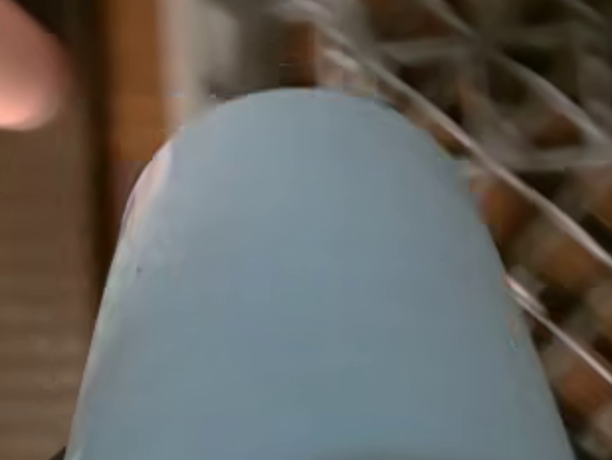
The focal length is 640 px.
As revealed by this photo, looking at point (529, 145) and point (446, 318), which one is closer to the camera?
point (446, 318)

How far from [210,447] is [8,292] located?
0.32 metres

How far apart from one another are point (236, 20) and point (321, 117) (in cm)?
19.0

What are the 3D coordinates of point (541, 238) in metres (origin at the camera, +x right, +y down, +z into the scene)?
(0.104, 0.004, 0.284)

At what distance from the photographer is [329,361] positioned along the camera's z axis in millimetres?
69

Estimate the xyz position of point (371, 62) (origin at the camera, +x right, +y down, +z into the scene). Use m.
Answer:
(0.030, -0.076, 0.298)

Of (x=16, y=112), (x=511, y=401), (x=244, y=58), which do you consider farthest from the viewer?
(x=16, y=112)

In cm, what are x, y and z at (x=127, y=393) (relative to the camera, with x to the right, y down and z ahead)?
(-2.1, 1.9, 7.4)

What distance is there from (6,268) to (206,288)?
31.1cm

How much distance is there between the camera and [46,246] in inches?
13.52

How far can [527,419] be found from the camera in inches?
2.91

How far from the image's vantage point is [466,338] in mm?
77

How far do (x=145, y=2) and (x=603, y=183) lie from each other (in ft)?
0.79

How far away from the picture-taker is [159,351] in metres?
0.07

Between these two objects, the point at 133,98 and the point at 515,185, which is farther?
the point at 133,98

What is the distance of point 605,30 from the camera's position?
0.28m

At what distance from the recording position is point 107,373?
0.08m

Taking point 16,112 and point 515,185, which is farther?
point 16,112

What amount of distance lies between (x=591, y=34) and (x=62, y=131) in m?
0.26

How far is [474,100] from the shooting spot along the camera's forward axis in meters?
0.29

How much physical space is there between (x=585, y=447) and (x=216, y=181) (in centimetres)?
25.9

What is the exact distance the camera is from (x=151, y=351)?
7.5 centimetres

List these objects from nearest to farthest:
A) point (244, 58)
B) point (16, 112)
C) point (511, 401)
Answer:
point (511, 401)
point (244, 58)
point (16, 112)
